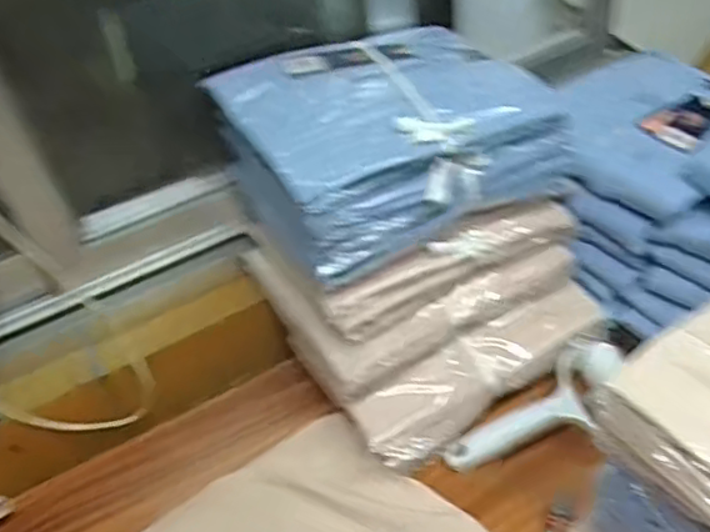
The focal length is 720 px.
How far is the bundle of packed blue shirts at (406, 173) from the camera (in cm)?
65.9
